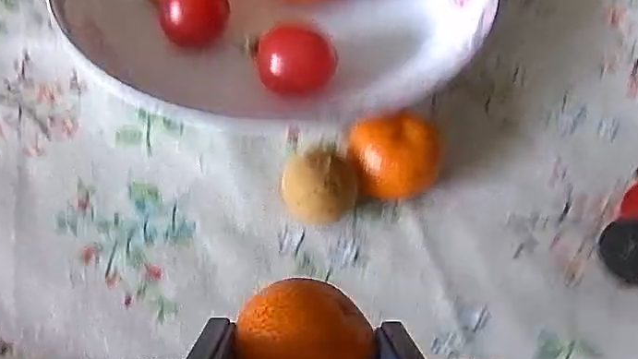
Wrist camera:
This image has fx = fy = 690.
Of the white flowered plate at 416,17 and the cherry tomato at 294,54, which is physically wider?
the white flowered plate
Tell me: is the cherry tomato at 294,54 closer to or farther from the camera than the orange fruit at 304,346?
farther
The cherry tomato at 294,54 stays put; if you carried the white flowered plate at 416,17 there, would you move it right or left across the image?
left
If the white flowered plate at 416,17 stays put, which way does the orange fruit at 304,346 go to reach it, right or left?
right
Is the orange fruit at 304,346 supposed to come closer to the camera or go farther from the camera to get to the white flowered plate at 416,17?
farther
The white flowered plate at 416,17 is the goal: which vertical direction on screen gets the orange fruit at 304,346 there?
up
